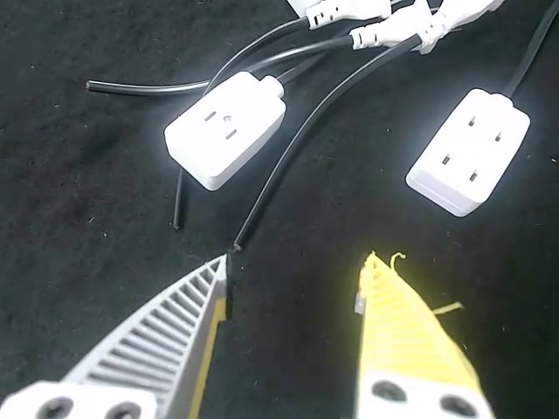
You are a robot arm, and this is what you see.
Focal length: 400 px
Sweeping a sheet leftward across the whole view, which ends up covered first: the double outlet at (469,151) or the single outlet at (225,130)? the double outlet
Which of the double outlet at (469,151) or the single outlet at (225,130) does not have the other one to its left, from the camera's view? the single outlet
